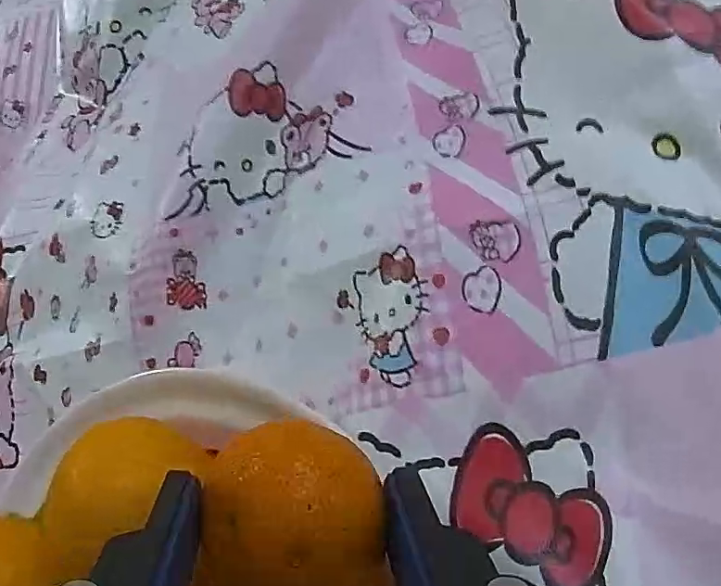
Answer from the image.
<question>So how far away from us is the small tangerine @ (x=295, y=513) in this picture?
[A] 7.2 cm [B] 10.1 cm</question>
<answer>B</answer>
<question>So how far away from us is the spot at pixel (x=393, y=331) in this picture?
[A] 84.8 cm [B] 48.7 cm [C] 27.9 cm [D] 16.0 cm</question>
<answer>D</answer>
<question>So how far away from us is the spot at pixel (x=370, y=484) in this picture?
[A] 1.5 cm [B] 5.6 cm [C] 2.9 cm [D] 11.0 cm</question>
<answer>D</answer>
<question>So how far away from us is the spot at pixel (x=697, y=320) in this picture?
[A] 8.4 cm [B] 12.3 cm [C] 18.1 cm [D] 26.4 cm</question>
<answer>B</answer>
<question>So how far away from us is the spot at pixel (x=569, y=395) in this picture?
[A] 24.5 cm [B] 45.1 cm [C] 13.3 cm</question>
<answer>C</answer>
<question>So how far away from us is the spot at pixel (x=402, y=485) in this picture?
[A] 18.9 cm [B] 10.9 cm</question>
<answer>B</answer>
